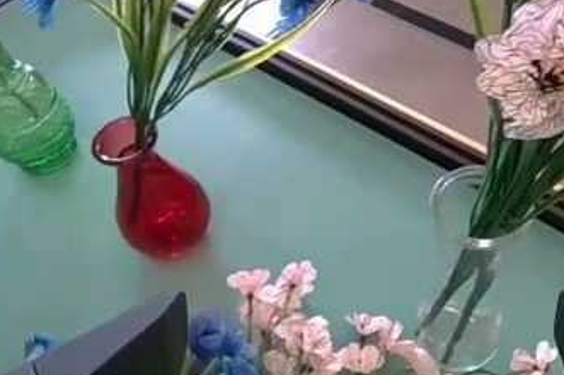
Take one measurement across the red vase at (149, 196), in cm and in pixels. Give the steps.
Real size ≈ 10.1 cm
Opposite edges: (98, 133), (191, 247)
Size in pixels = √((191 - 98)² + (247 - 133)²) = 147 px
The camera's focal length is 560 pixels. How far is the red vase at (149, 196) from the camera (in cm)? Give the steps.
Distance from the camera = focal length · real size / size in pixels = 560 · 10.1 / 147 = 38.5 cm
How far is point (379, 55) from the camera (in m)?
1.80
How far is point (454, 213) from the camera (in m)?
0.26
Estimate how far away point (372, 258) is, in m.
0.40
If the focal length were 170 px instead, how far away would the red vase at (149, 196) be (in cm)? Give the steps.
Distance from the camera = focal length · real size / size in pixels = 170 · 10.1 / 147 = 11.7 cm
